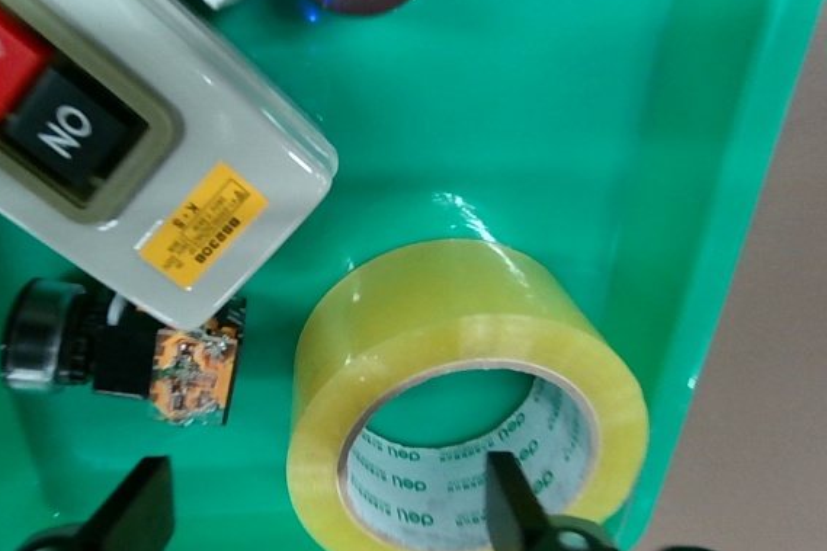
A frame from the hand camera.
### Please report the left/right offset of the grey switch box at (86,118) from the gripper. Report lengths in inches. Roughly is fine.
Something like 2 in to the left.

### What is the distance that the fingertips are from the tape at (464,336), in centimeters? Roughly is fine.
6 cm away.

